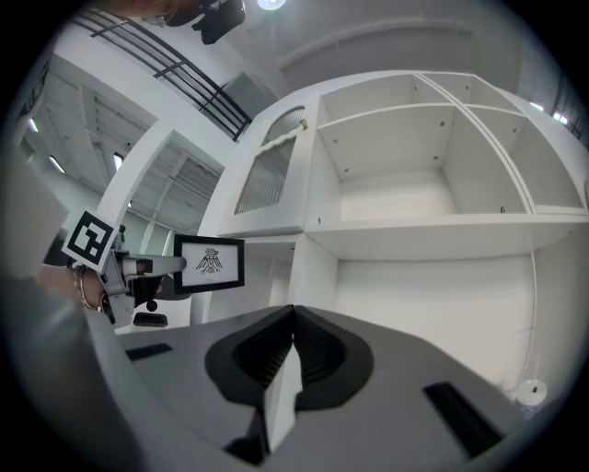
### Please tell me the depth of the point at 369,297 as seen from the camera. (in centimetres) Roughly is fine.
34

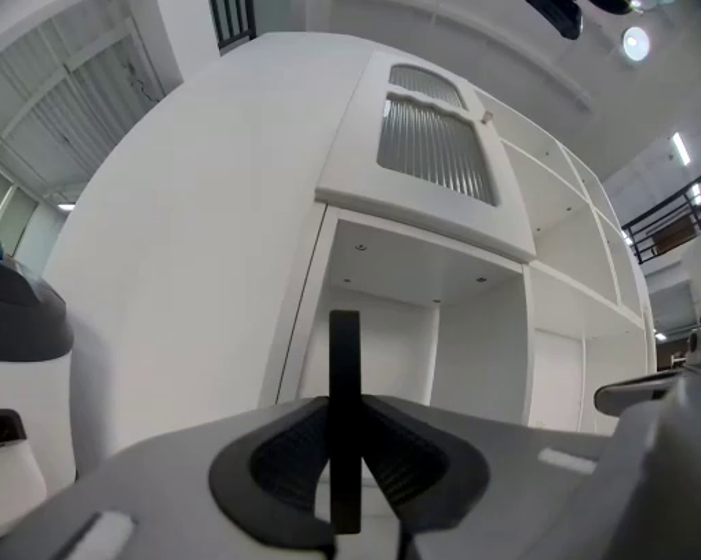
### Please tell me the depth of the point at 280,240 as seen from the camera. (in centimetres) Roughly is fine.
45

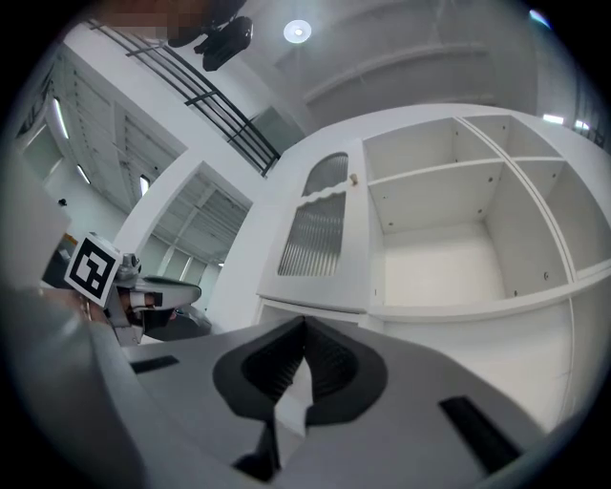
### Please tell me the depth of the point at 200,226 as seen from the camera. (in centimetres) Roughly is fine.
283

